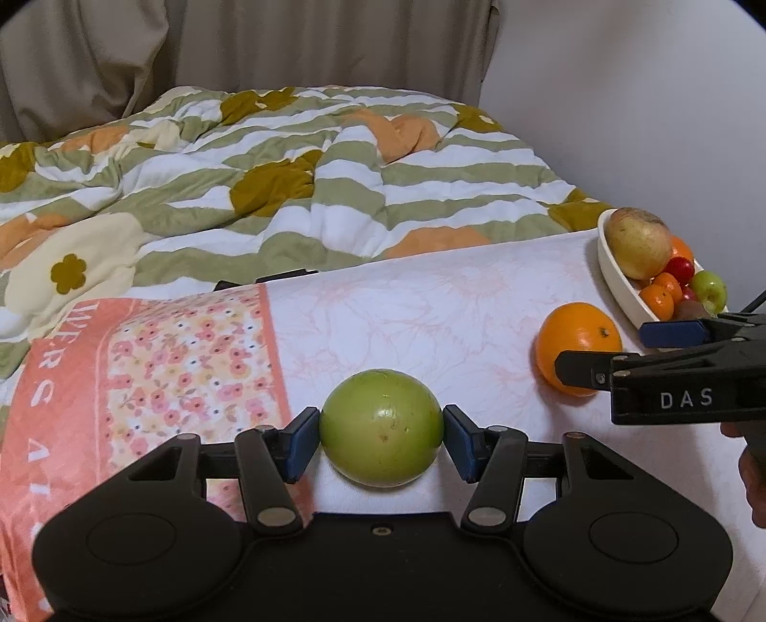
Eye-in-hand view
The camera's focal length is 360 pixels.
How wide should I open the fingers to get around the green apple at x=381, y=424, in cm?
4.8
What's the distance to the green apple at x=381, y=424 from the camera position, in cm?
12.7
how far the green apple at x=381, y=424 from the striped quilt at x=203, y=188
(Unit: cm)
58.9
